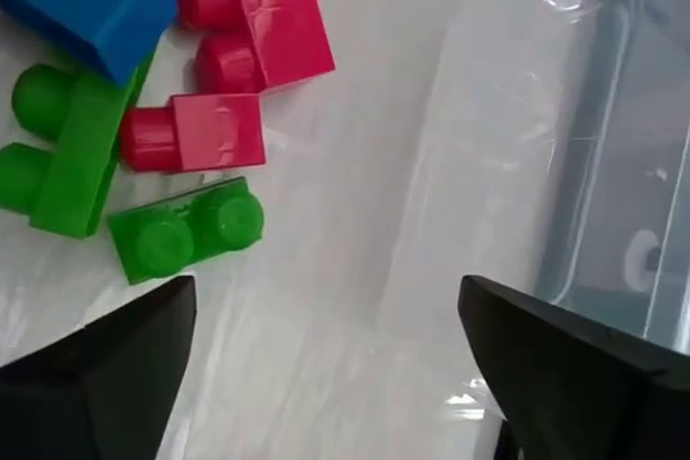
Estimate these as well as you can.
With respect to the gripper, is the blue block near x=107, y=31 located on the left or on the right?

left

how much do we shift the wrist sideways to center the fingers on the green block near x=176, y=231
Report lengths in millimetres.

54 mm left

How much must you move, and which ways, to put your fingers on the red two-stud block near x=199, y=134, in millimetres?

46 mm left, 34 mm up, 77 mm forward

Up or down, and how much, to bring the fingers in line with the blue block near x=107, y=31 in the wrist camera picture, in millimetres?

69 mm up

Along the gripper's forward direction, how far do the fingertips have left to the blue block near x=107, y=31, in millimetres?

40 mm

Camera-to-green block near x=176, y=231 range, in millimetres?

165 mm

